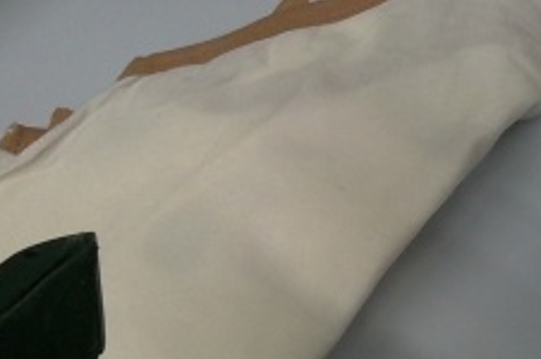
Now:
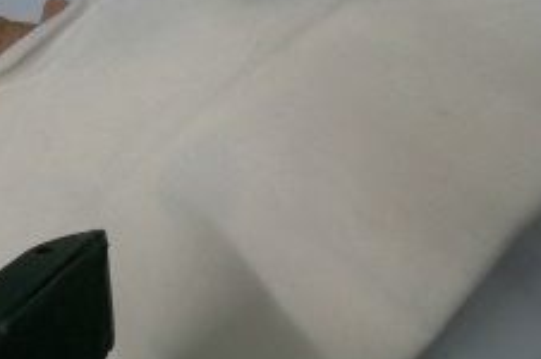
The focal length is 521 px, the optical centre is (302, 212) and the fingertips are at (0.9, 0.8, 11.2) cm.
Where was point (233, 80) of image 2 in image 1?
[198, 168]
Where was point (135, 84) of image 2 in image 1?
[125, 173]
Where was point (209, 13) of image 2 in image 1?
[180, 120]
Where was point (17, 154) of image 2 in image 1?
[33, 228]
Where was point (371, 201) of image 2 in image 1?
[296, 249]
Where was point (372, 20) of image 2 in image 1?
[296, 125]
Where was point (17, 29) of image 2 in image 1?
[33, 133]
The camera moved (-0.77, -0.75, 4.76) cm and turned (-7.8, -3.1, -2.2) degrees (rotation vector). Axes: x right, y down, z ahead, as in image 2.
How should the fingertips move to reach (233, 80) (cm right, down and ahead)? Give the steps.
Match in image 1: (198, 168)
Lens distortion: small
With the camera's turn undone = (198, 168) rotated by (7.8, 3.1, 2.2) degrees = (228, 93)
Parallax in y = 93 - 80 = 13 px
Pixels from centre = 93 - 212 = -119 px
Depth = (focal length · move down - pixels from centre · move ahead) / parallax = (521 · (-0.75) - (-119) · 4.76) / 13 = (-390.75 - (-566.44)) / 13 = 175.69 / 13 = 13.5 cm
Right of the camera = (x - centre x) · depth / focal length = (233 - 302) · 13.5 / 521 = -1.8 cm
Down from the camera = (y - centre y) · depth / focal length = (80 - 212) · 13.5 / 521 = -3.4 cm
Offset = (right, down, depth) - fingertips = (-1.8, -3.4, 13.5) - (0.9, 0.8, 11.2) = (-2.7, -4.2, 2.3) cm
Between the fingers? no
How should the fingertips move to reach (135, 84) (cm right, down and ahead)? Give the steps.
Match in image 1: (125, 173)
Lens distortion: small
With the camera's turn undone = (125, 173) rotated by (7.8, 3.1, 2.2) degrees = (156, 95)
Parallax in x = 156 - 135 = 21 px
Pixels from centre = 156 - 302 = -146 px
Depth = (focal length · move right - pixels from centre · move ahead) / parallax = (521 · (-0.77) - (-146) · 4.76) / 21 = (-401.17 - (-694.96)) / 21 = 293.79 / 21 = 14.0 cm
Right of the camera = (x - centre x) · depth / focal length = (135 - 302) · 14.0 / 521 = -4.5 cm
Down from the camera = (y - centre y) · depth / focal length = (84 - 212) · 14.0 / 521 = -3.4 cm
Offset = (right, down, depth) - fingertips = (-4.5, -3.4, 14.0) - (0.9, 0.8, 11.2) = (-5.4, -4.2, 2.8) cm
Between the fingers? no
